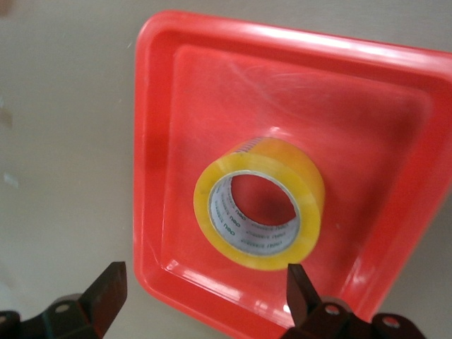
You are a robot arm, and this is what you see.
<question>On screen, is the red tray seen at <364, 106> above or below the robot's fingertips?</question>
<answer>above</answer>
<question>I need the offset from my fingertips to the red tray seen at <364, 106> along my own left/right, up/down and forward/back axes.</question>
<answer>4.7 inches right, then 4.1 inches up, then 2.4 inches forward</answer>
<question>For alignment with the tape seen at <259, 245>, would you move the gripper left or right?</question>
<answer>right</answer>
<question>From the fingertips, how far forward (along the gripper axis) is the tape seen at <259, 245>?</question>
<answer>3.6 inches</answer>
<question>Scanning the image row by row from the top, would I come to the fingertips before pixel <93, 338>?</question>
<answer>yes</answer>
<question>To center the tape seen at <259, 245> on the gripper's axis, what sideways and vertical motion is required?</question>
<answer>1.6 inches right, then 0.9 inches down</answer>
